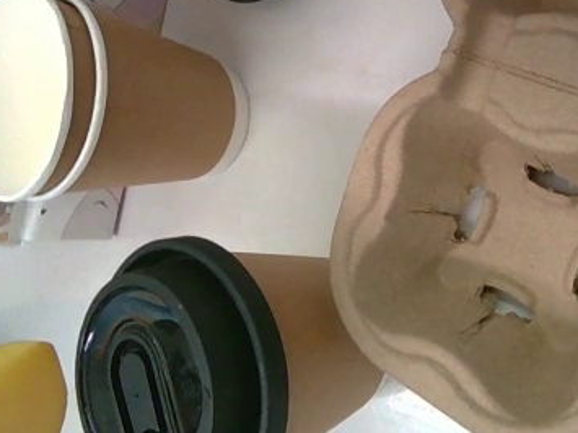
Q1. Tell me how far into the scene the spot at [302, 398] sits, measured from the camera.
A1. 20.6 centimetres

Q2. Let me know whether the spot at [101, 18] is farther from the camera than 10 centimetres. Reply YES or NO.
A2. YES

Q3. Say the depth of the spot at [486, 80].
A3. 19.1 centimetres

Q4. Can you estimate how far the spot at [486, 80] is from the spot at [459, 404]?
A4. 9.9 centimetres

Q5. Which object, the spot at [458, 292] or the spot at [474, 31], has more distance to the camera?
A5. The spot at [458, 292]

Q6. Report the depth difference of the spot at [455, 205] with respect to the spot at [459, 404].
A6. 3.3 centimetres

